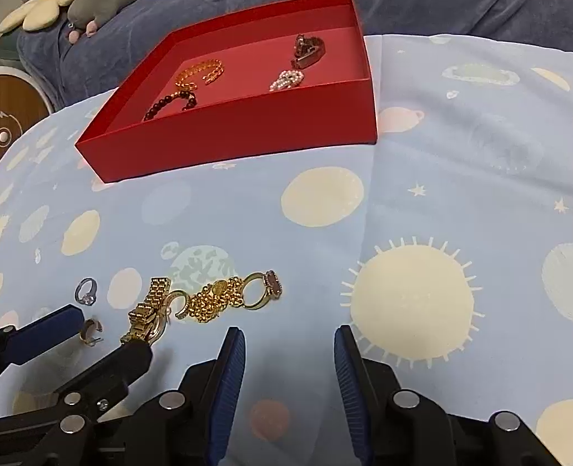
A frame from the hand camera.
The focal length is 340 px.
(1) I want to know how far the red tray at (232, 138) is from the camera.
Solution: 0.232 m.
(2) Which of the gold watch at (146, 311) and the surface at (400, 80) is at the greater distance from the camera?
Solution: The surface at (400, 80).
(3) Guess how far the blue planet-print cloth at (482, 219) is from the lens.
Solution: 0.168 m.
